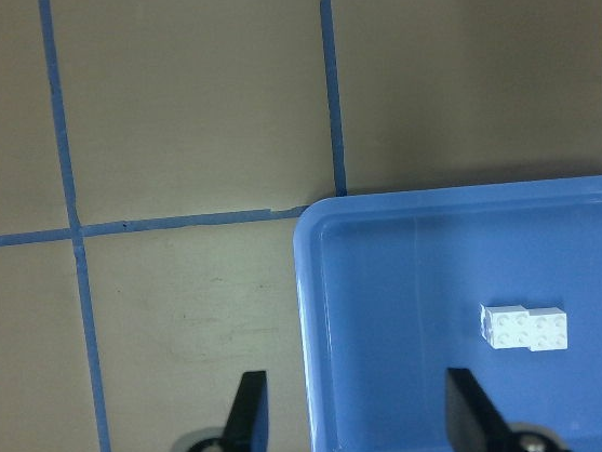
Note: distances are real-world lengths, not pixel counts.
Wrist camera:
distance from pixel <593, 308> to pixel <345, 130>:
27.5 cm.
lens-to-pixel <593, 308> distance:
44.4 cm.
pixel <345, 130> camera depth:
43.7 cm.
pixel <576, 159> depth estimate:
43.1 cm.
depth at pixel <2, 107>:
44.7 cm.
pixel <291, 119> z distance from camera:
43.8 cm.
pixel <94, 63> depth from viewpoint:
43.9 cm.
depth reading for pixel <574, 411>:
45.6 cm.
